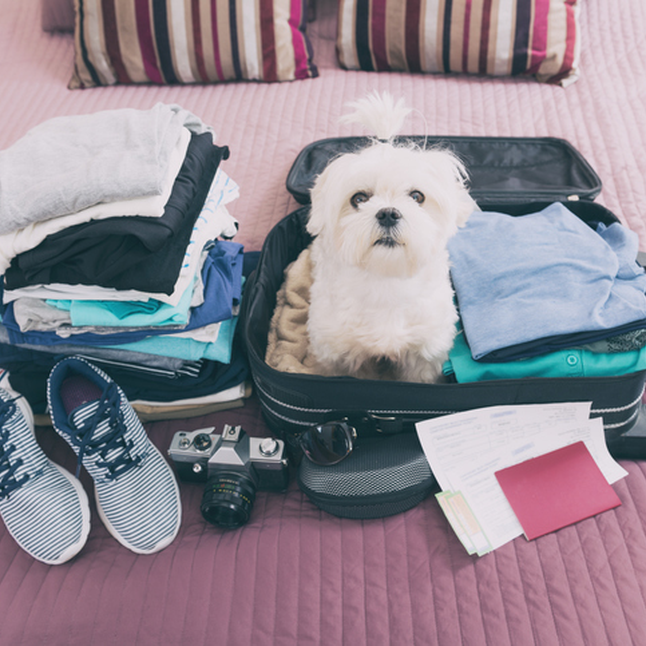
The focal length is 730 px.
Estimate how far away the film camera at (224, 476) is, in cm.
86.7
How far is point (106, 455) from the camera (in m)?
0.832
